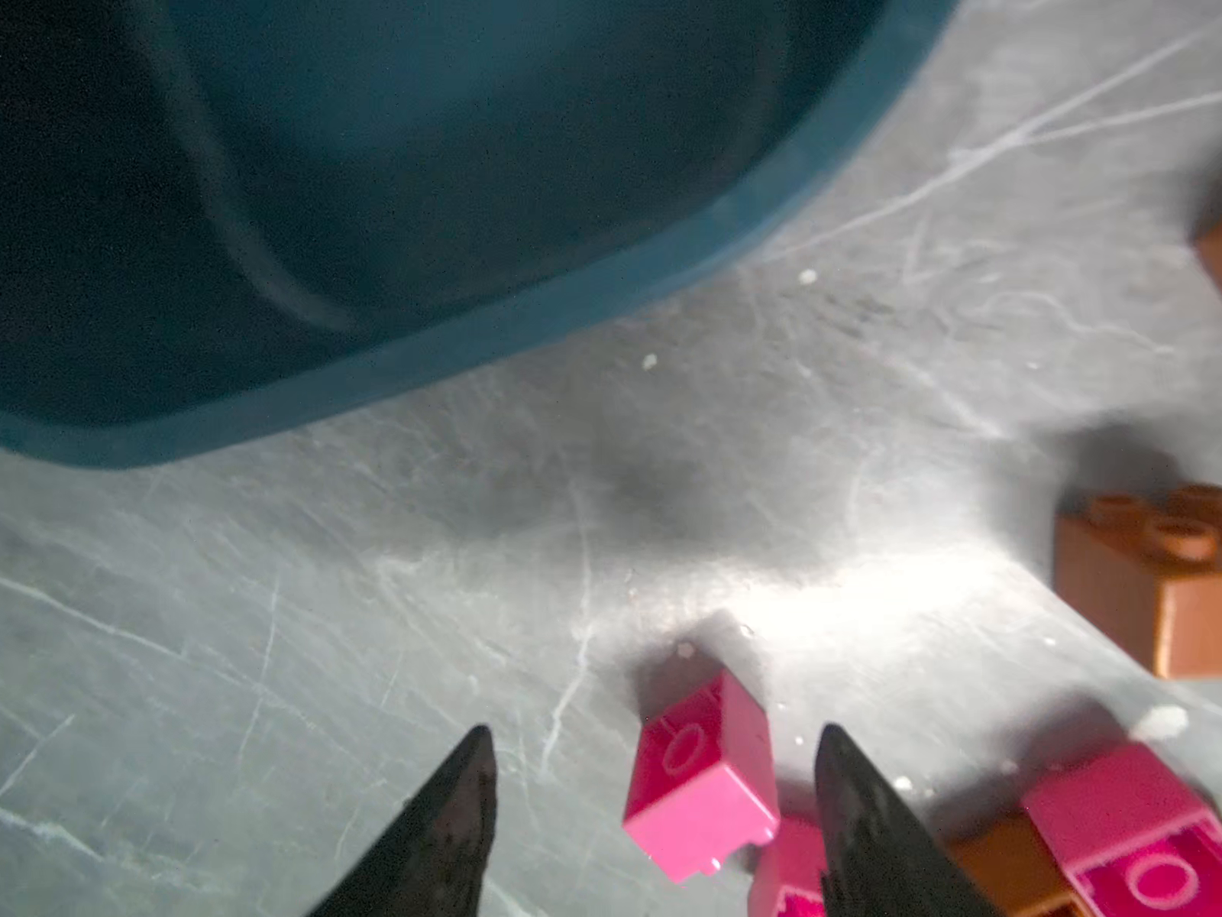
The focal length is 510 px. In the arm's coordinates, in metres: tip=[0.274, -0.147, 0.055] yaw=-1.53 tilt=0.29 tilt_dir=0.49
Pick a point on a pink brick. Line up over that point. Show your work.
Pink brick: at (701, 785)
Where the gripper would land: (688, 624)
Gap right in the image ≈ 0.006 m
Gap up in the image ≈ -0.018 m
Image right, in the arm's axes = (cos(yaw), sin(yaw)) = (cos(-1.53), sin(-1.53)) = (0.041, -0.999)
Image up, in the arm's axes = (-sin(yaw), cos(yaw)) = (0.999, 0.041)
Move = gap right * image right + gap up * image up = 0.006 * (0.041, -0.999) + (-0.018) * (0.999, 0.041) = (-0.018, -0.007) m
Goal = tip + move = (0.274, -0.147) + (-0.018, -0.007) = (0.256, -0.154) m
Distance to move = sqrt((-0.018)^2 + (-0.007)^2) = 0.019 m
Lined up before moving (within 0.02 m)? 0.019 < 0.02, so yes
